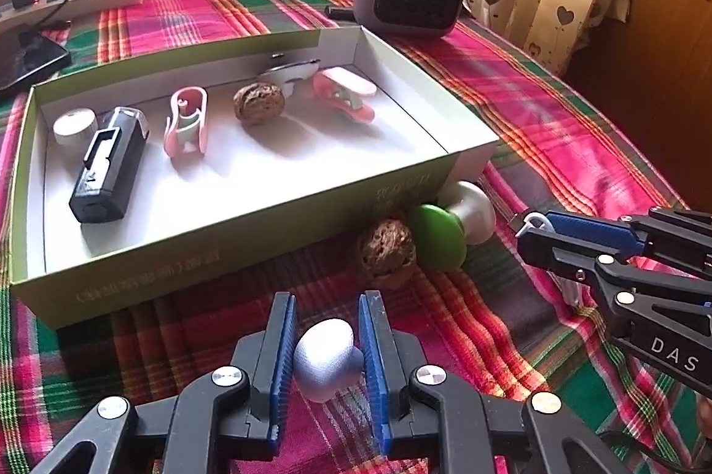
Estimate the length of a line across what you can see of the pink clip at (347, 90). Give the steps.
Actual size ~ 2.5 cm
Edge pixels: (337, 108), (356, 75)
Size in the image = sqrt((356 - 337)**2 + (108 - 75)**2) = 38 px
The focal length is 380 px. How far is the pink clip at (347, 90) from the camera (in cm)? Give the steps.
Depth = focal length * actual size / size in the image = 380 * 2.5 / 38 = 25.0 cm
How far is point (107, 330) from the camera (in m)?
0.129
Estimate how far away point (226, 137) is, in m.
0.212
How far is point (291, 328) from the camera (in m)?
0.100
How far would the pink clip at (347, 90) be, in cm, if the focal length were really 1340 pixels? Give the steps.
Depth = focal length * actual size / size in the image = 1340 * 2.5 / 38 = 88.2 cm
